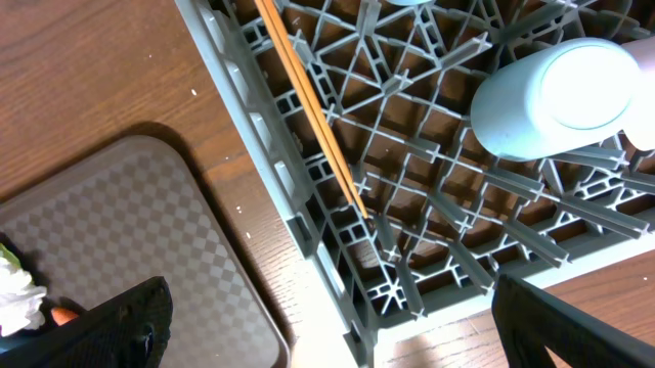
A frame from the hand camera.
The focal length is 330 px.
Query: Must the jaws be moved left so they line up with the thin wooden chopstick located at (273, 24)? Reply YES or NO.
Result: YES.
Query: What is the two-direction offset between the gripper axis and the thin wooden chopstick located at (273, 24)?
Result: Move the gripper 1.7 in to the left and 3.0 in up.
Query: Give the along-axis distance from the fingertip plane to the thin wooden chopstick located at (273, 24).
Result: 9.1 in from the fingertips.
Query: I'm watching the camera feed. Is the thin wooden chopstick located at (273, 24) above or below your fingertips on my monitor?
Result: In the picture, the thin wooden chopstick located at (273, 24) is above the fingertips.
